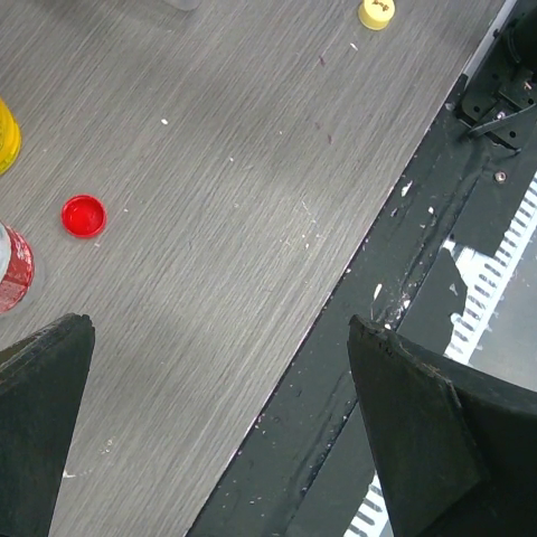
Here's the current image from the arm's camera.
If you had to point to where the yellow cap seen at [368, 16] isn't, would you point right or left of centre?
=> left
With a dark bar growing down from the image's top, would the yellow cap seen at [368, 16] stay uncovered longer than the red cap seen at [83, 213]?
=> no
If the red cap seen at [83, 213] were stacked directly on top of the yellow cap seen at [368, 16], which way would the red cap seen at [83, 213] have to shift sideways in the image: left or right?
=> right
